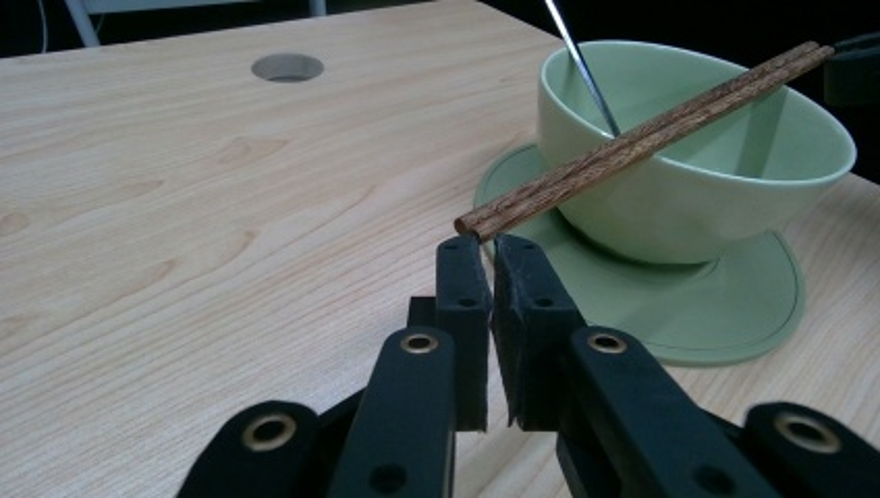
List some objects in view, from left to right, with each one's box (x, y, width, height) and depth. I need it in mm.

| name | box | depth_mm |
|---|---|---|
| green plate | [475, 145, 330, 220] | 194 |
| green bowl | [538, 42, 319, 222] | 221 |
| silver metal spoon | [546, 0, 75, 137] | 212 |

